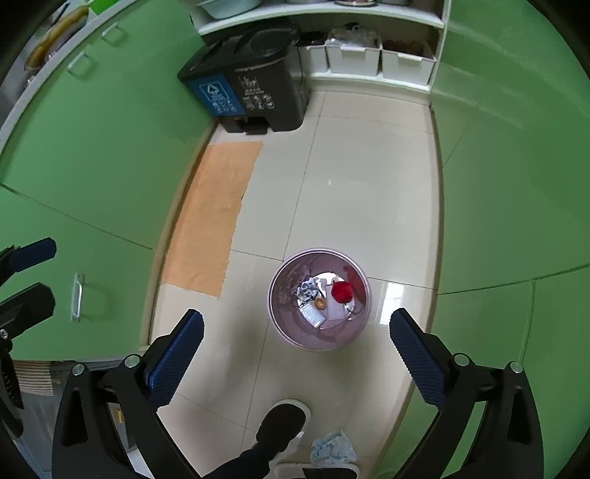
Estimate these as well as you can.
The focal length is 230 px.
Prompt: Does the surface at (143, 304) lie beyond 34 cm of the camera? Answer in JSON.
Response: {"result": true}

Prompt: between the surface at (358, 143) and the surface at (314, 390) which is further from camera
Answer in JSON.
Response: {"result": "surface at (358, 143)"}

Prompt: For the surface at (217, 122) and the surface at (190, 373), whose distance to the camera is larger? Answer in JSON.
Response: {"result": "surface at (217, 122)"}

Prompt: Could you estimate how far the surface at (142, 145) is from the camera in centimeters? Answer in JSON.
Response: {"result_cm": 54.3}

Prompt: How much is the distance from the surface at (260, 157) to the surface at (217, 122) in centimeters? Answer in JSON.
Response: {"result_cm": 34.6}

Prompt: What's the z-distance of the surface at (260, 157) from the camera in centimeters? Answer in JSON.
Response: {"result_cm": 79.8}

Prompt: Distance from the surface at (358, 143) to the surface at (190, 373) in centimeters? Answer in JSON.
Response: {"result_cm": 102.5}

